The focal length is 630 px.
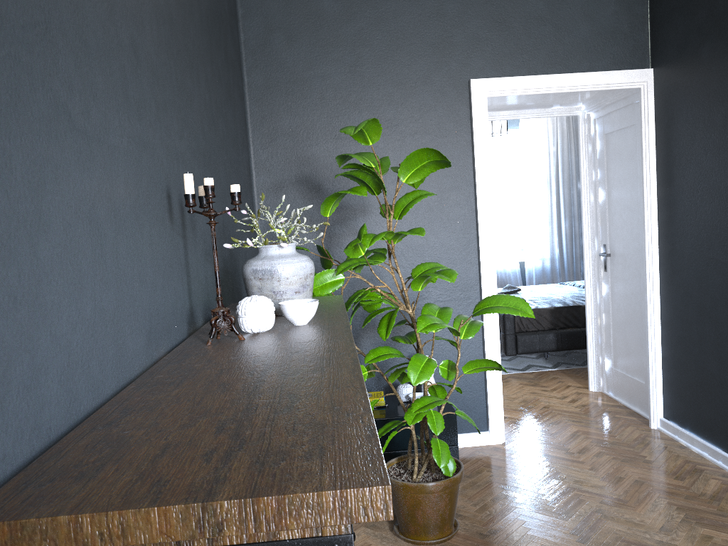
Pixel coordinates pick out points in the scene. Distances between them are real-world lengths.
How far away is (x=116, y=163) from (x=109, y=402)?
50 centimetres

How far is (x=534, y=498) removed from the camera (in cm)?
322

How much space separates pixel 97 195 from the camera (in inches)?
46.5

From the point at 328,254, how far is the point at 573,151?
6537 mm

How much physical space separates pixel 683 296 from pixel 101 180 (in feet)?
11.4

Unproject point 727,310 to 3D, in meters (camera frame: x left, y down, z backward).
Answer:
(-1.92, 0.14, -3.32)

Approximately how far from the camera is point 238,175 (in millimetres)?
3229

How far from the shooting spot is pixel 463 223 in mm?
3916

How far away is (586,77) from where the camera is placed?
3847 mm

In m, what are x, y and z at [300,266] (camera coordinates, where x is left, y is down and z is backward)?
(0.21, -0.05, -2.05)

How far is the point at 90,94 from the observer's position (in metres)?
1.19

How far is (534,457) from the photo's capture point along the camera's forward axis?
3.75 m

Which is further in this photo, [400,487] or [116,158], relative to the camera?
[400,487]

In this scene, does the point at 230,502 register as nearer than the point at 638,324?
Yes

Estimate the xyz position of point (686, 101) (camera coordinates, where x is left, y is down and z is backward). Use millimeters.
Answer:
(-1814, -1023, -3547)

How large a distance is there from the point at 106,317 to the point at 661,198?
361 cm

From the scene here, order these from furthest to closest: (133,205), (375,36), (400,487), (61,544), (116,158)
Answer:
(375,36) → (400,487) → (133,205) → (116,158) → (61,544)

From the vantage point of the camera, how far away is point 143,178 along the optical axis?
1497 millimetres

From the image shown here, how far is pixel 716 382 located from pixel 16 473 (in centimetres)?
358

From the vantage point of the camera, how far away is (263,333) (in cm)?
173

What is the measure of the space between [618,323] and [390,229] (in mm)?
2641

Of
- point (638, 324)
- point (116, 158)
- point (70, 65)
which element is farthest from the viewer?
point (638, 324)

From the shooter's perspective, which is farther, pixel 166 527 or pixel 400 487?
pixel 400 487
